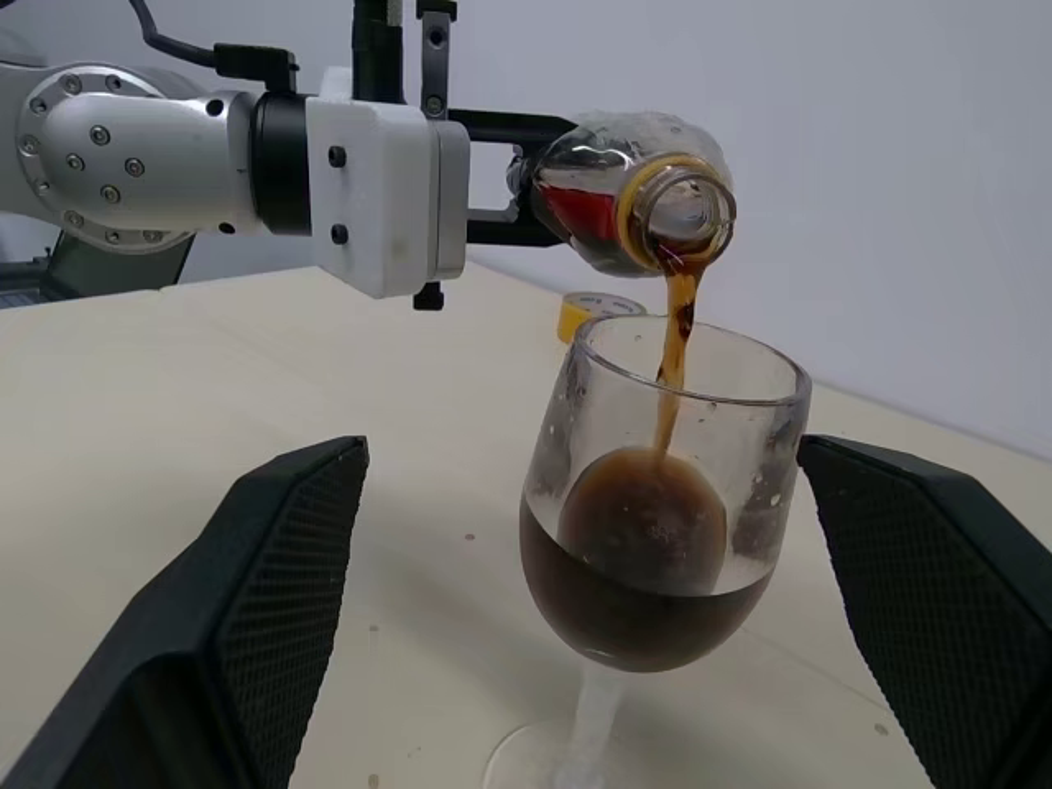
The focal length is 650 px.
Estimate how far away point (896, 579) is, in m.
0.078
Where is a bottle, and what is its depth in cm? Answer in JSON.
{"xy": [633, 188], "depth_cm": 16.4}
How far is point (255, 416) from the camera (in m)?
0.431
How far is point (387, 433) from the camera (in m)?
0.435
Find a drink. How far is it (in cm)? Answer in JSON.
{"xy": [622, 579], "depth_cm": 15.5}
